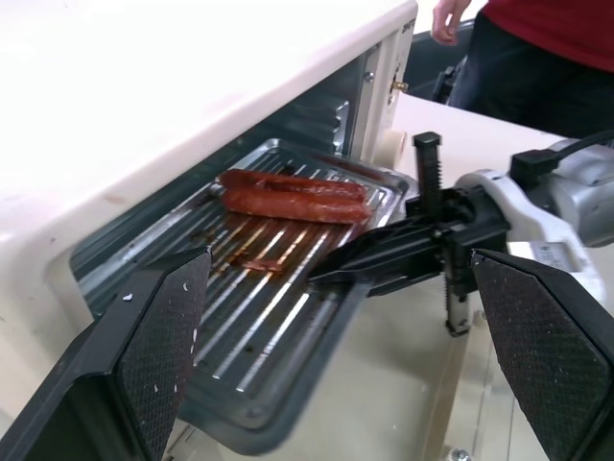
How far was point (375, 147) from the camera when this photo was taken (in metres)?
0.31

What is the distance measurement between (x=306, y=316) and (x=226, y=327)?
0.04m

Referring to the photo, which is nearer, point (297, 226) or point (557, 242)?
point (557, 242)

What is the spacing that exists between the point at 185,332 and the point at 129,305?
0.060 ft

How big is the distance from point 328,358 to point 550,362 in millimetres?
115

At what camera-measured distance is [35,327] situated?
0.09 meters

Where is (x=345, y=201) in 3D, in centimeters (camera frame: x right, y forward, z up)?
(2.6, 25.4, 2.0)

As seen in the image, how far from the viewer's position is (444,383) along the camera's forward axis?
0.25 m

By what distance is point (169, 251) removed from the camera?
9.31 inches

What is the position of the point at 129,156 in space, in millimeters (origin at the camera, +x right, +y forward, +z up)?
(-49, 103, 21)

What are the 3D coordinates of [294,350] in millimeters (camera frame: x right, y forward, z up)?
(-6, 183, -57)

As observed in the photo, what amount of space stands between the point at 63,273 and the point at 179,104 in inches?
2.59

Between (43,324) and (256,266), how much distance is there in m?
0.14

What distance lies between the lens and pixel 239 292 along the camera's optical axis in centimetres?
21.3

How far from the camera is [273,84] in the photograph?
5.58 inches

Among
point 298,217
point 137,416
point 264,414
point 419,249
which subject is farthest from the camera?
point 298,217

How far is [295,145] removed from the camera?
1.077ft

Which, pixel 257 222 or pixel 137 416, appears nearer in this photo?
pixel 137 416

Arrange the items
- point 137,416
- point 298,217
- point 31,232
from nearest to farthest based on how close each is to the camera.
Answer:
1. point 137,416
2. point 31,232
3. point 298,217

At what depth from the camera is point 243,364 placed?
0.18m

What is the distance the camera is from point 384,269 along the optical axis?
0.20 meters

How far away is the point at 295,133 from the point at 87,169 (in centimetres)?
23.9

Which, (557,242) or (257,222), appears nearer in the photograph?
(557,242)
